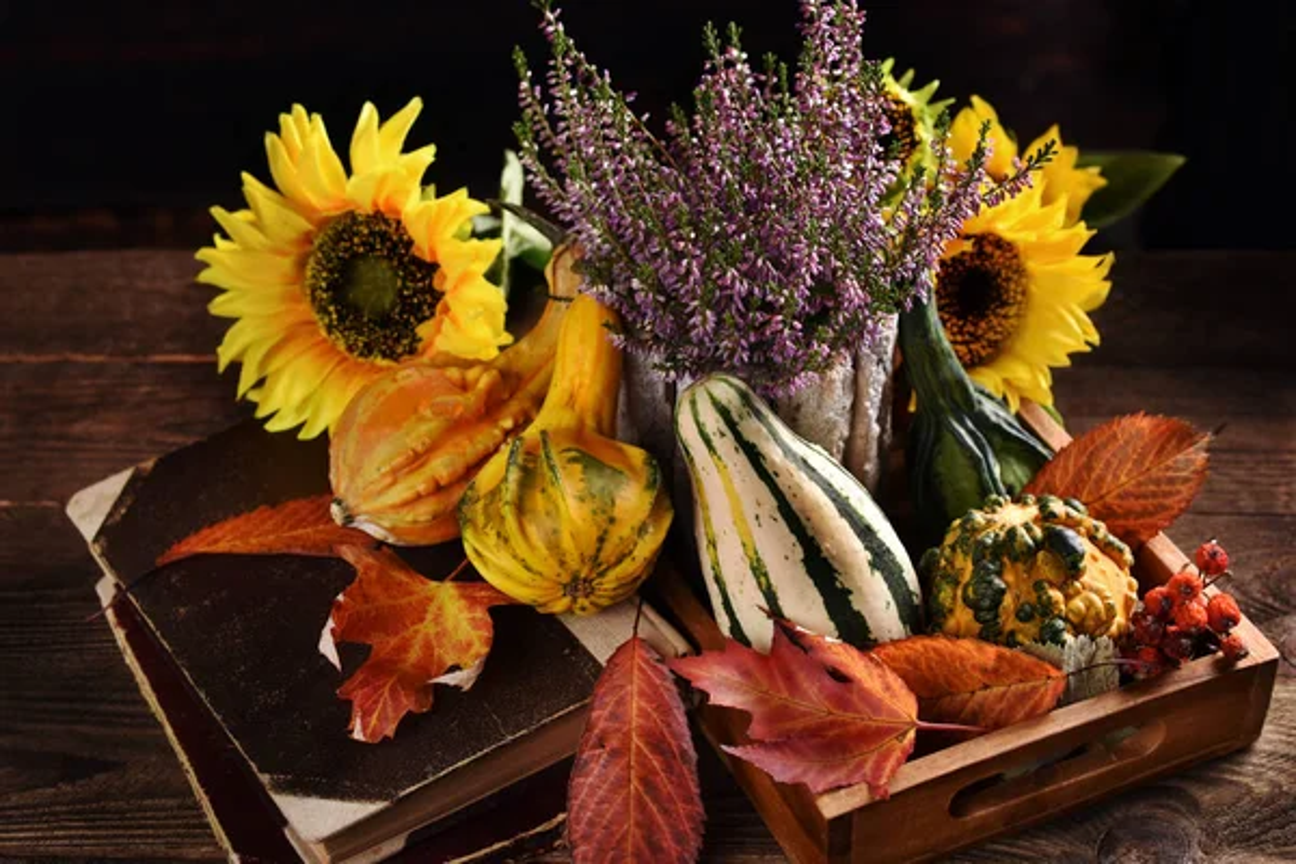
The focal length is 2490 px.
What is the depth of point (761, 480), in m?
0.98
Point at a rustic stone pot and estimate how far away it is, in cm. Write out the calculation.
Pixel: (808, 413)
Edge pixels: (618, 424), (888, 407)
Span in the image = √((888 − 618)² + (424 − 407)²) = 271 px
Actual span ≈ 11.5 cm
Depth = focal length × actual span ÷ span in the image = 2490 × 11.5 ÷ 271 = 105.7 cm
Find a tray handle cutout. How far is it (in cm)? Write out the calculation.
Pixel: (1057, 774)
Edge pixels: (951, 815), (1165, 733)
Span in the image = √((1165 − 951)² + (815 − 733)²) = 229 px
Actual span ≈ 9.3 cm
Depth = focal length × actual span ÷ span in the image = 2490 × 9.3 ÷ 229 = 101.1 cm
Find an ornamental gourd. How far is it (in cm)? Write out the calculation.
Pixel: (569, 489)
Edge pixels: (551, 612), (597, 301)
Span in the image = √((597 − 551)² + (612 − 301)²) = 314 px
Actual span ≈ 13.0 cm
Depth = focal length × actual span ÷ span in the image = 2490 × 13.0 ÷ 314 = 103.1 cm
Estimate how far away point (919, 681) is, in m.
0.98
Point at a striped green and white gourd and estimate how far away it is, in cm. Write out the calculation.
Pixel: (787, 528)
Edge pixels: (681, 394), (880, 640)
Span in the image = √((880 − 681)² + (640 − 394)²) = 316 px
Actual span ≈ 12.5 cm
Depth = focal length × actual span ÷ span in the image = 2490 × 12.5 ÷ 316 = 98.5 cm
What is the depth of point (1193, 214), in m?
1.50
